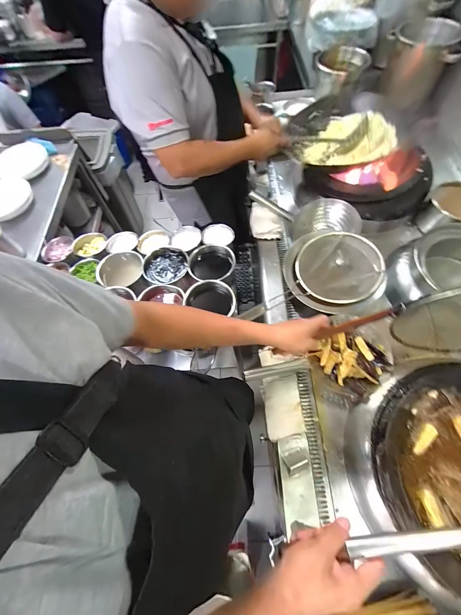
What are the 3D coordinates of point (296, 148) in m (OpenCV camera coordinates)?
(0.275, -0.658, 1.038)

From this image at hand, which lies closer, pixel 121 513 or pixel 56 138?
pixel 121 513

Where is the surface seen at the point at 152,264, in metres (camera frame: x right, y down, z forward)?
(-0.281, -0.155, 0.900)

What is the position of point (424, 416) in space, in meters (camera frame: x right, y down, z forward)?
(0.445, 0.250, 0.573)

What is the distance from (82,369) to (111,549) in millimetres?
129

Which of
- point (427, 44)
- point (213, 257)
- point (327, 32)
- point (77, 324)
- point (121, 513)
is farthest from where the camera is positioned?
point (327, 32)

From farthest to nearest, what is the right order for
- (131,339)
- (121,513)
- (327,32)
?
(327,32)
(131,339)
(121,513)

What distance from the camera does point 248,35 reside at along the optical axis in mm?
1770

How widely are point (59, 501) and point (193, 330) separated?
325 millimetres

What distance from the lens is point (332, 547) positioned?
31.4 cm

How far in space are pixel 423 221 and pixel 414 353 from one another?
555 millimetres

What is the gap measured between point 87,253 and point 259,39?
201.1 cm

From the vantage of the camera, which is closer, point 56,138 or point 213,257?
point 213,257

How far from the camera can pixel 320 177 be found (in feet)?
3.260

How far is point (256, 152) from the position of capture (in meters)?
0.829

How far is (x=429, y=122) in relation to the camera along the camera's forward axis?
1212mm

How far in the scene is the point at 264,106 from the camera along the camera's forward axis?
1.294 meters

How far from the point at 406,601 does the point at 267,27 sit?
275.5cm

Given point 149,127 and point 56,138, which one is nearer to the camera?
point 149,127

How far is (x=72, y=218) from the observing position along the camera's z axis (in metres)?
1.494

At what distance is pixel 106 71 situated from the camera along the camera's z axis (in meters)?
0.772

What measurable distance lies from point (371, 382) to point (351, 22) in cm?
162.4

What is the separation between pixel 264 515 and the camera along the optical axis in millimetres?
1206
